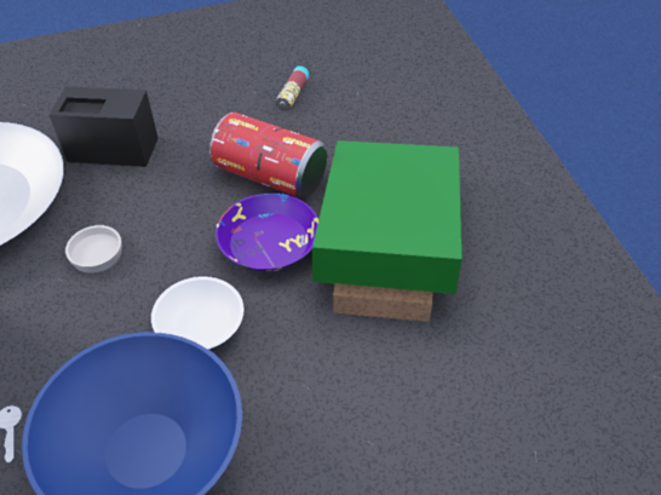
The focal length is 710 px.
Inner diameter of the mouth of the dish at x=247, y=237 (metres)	0.107
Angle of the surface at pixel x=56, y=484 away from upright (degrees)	41
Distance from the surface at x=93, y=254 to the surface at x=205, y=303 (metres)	0.147
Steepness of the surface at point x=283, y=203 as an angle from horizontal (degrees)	57
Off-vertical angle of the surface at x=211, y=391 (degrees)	44
